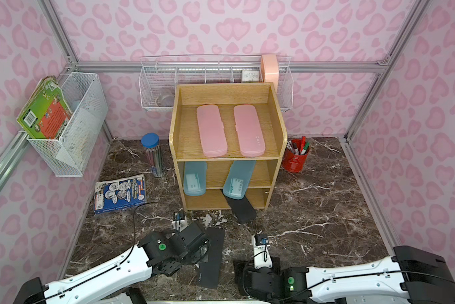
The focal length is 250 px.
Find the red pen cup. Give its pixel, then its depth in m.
(294, 155), 1.033 m
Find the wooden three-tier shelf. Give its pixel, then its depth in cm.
(228, 142), 77.7 cm
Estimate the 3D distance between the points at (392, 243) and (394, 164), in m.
0.299
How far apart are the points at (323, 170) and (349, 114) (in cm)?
30.9
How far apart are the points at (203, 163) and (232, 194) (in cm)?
16.6
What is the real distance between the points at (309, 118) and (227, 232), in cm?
66.9
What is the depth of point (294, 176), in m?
1.086
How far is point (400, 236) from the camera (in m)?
0.946
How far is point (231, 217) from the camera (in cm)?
96.7
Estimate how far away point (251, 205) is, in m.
0.955
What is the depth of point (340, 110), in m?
1.165
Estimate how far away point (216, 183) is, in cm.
85.9
